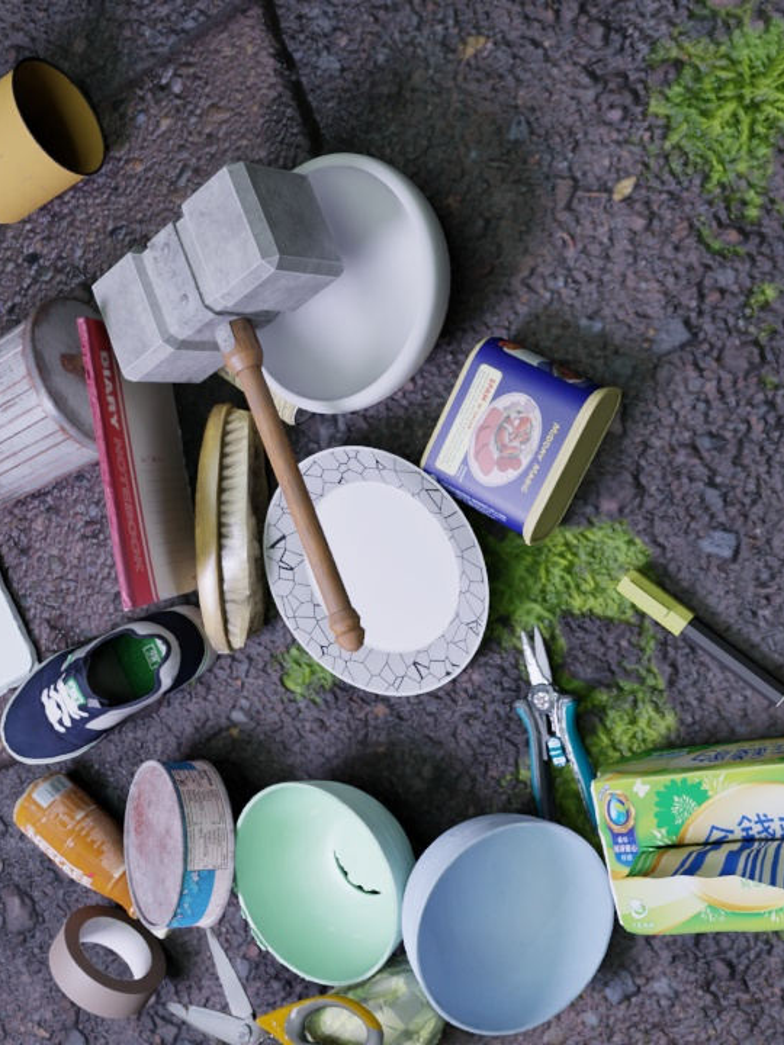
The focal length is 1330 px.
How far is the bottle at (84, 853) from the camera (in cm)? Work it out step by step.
Endpoints: (18, 799), (139, 917)
True span ≈ 14.2 cm
Apparent span = √((139 - 18)² + (917 - 799)²) = 169 px
Depth = focal length × true span / apparent span = 1330 × 14.2 / 169 = 111.8 cm
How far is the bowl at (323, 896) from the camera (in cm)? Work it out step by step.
Endpoints: (323, 780), (323, 985)
True span ≈ 15.2 cm
Apparent span = 985 - 780 = 205 px
Depth = focal length × true span / apparent span = 1330 × 15.2 / 205 = 98.6 cm
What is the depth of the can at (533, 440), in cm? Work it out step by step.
Endpoints: (553, 362), (478, 511)
True span ≈ 11.3 cm
Apparent span = √((553 - 478)² + (511 - 362)²) = 167 px
Depth = focal length × true span / apparent span = 1330 × 11.3 / 167 = 90.0 cm
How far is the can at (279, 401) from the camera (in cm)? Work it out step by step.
Endpoints: (222, 365), (300, 421)
True span ≈ 7.2 cm
Apparent span = √((300 - 222)² + (421 - 365)²) = 96 px
Depth = focal length × true span / apparent span = 1330 × 7.2 / 96 = 99.8 cm
